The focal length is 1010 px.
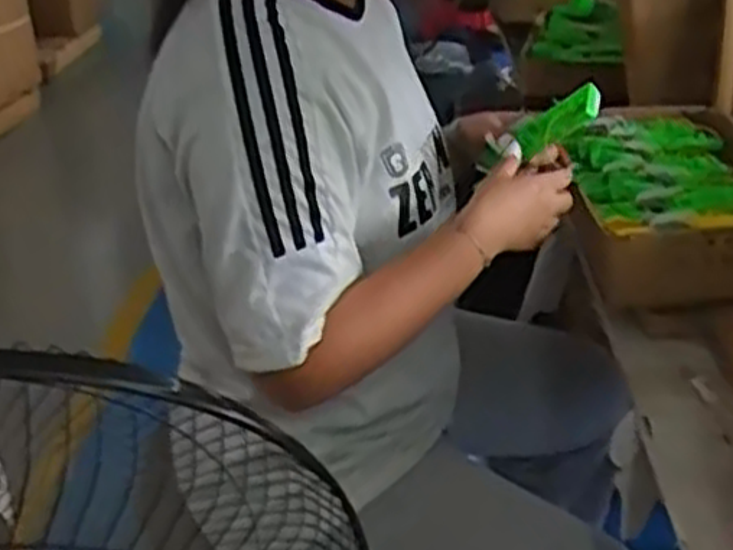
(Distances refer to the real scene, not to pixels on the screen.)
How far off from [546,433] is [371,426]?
0.387 metres

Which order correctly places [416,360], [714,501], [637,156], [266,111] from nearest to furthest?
[714,501]
[266,111]
[416,360]
[637,156]

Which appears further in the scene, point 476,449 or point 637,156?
point 476,449

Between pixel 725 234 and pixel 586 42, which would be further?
pixel 586 42

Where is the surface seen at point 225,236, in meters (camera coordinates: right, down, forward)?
(-0.116, -0.032, 0.840)

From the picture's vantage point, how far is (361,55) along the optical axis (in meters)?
0.926

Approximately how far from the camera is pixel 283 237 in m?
0.810

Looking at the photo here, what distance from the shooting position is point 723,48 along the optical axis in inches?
51.66

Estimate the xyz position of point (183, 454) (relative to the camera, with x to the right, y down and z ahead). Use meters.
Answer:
(-0.081, 0.079, 0.453)

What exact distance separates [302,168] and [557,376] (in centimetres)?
57.1

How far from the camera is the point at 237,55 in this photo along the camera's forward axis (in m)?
0.847

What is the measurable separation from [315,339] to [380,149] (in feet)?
0.608

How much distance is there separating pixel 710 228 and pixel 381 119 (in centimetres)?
30.5

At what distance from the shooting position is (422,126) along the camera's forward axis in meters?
1.023

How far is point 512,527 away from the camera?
941 mm

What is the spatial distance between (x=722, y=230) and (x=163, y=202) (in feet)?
1.612

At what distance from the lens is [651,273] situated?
89.1 centimetres

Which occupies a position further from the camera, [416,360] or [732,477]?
[416,360]

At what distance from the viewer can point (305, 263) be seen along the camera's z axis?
0.823 m

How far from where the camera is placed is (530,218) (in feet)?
3.021

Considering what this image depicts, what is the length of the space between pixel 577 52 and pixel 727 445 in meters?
1.022

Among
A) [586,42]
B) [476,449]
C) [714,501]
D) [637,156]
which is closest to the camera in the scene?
[714,501]

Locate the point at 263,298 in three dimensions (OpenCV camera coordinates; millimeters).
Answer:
(-83, 19, 822)
